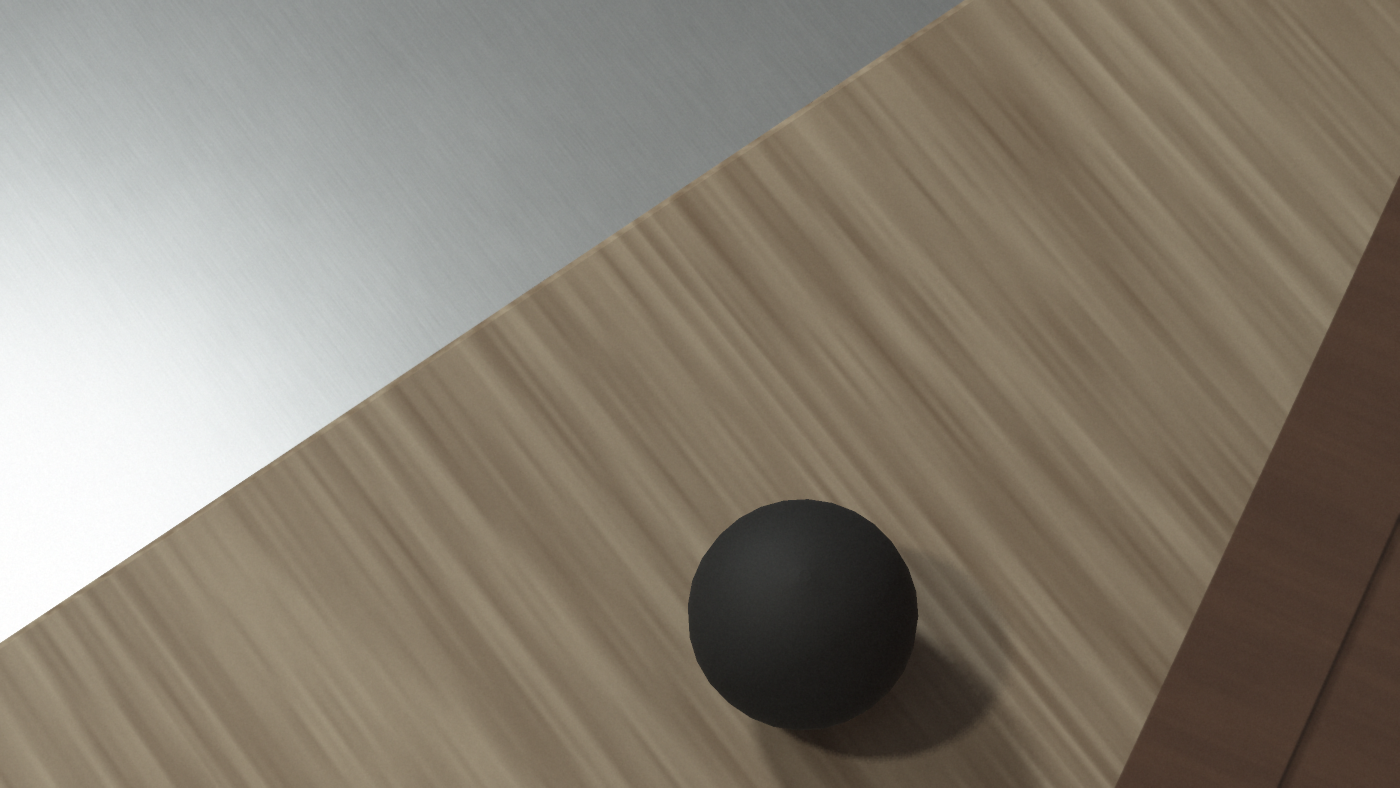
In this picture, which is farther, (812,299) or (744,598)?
(812,299)

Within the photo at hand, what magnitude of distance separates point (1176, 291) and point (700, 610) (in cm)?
12.7

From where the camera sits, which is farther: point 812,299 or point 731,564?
point 812,299

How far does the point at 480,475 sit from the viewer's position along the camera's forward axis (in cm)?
68.0

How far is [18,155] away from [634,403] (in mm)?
871

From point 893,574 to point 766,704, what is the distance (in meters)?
0.03

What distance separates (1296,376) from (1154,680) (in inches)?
2.76

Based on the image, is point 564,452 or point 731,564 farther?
point 564,452

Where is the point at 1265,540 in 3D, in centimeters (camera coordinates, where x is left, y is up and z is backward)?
(-5.4, -1.4, -33.4)

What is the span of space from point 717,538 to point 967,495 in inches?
2.36

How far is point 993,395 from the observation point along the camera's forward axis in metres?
0.69

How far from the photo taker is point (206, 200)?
1.49 meters

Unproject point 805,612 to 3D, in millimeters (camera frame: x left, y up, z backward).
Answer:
(-19, -39, -624)

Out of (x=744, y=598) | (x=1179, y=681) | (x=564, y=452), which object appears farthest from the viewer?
(x=564, y=452)

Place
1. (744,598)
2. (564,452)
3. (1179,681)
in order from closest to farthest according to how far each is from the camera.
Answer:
(1179,681) → (744,598) → (564,452)

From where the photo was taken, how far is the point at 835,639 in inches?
24.60

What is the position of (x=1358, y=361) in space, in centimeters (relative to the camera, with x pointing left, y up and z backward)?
(-6.5, 0.3, -34.1)

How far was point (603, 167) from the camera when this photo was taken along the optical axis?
149.8 centimetres

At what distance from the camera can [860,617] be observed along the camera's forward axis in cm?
62.6

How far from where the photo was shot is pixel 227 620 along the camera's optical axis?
0.67 metres

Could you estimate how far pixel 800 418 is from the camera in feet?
2.24

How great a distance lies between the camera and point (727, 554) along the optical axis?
634mm

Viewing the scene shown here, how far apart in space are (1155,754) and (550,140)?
1191 millimetres
